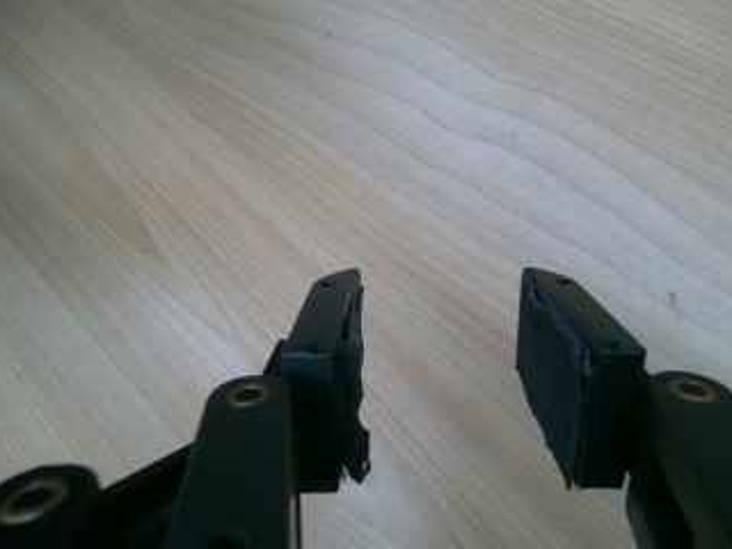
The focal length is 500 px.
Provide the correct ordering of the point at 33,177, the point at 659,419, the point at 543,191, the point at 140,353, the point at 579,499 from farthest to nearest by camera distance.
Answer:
the point at 33,177 → the point at 140,353 → the point at 543,191 → the point at 579,499 → the point at 659,419

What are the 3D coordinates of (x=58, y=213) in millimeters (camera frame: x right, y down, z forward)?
(-129, -25, 217)

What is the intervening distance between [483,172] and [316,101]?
0.075 m

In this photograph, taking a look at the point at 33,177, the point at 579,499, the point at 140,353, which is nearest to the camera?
the point at 579,499

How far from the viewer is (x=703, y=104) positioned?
162mm

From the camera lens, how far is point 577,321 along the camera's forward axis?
7.6 centimetres

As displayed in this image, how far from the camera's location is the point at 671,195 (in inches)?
6.16

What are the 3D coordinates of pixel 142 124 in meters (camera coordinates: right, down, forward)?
(-0.095, -0.064, 0.220)

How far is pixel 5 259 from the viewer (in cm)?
21.7

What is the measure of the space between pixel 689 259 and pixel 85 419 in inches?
8.43

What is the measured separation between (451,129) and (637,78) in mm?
68

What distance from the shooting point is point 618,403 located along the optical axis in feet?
0.228

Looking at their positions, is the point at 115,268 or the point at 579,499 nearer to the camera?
the point at 579,499

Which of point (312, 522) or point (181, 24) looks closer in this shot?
point (312, 522)

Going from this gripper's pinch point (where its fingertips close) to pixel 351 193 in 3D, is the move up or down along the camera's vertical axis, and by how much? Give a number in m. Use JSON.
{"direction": "up", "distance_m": 0.037}

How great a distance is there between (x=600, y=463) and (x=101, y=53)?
264mm

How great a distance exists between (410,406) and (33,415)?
0.466ft

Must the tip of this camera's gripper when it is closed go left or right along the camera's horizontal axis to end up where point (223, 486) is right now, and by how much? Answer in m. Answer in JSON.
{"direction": "left", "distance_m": 0.032}

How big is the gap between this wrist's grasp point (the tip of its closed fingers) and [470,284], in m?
0.057

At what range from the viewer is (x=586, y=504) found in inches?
5.46

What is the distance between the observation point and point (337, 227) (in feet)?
0.600

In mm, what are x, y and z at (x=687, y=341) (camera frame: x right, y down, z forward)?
(97, 20, 144)

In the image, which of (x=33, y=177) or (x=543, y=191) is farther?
(x=33, y=177)

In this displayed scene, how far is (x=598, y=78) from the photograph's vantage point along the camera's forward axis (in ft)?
0.570

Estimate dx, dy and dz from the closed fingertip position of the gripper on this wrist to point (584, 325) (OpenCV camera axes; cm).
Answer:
(1.7, 0.2, -3.7)

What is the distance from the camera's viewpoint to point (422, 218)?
6.92 inches

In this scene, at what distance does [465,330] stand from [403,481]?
0.051m
